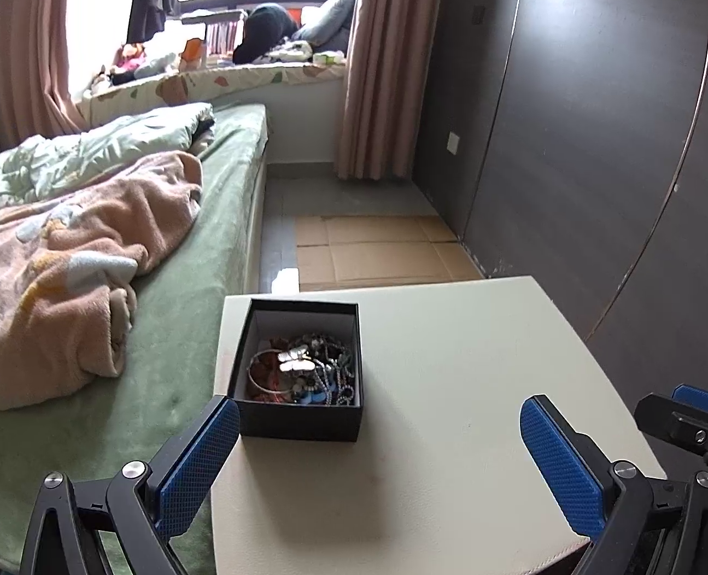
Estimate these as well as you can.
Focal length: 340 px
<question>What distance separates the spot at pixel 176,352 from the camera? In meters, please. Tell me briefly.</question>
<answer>In this image, the depth of the spot at pixel 176,352 is roughly 0.322 m.</answer>
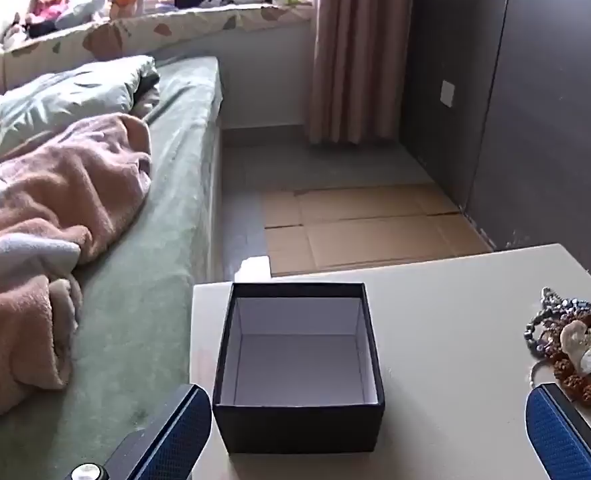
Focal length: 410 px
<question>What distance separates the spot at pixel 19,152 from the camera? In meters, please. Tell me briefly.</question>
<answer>In this image, the depth of the spot at pixel 19,152 is roughly 0.668 m.</answer>
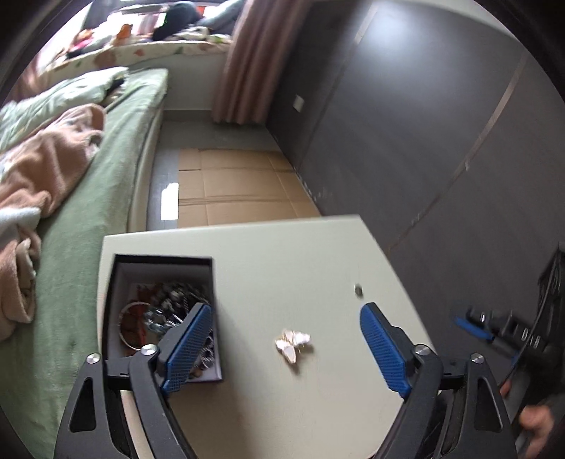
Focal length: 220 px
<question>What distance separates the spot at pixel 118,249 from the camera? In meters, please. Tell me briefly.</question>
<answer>In this image, the depth of the spot at pixel 118,249 is roughly 0.219 m.</answer>
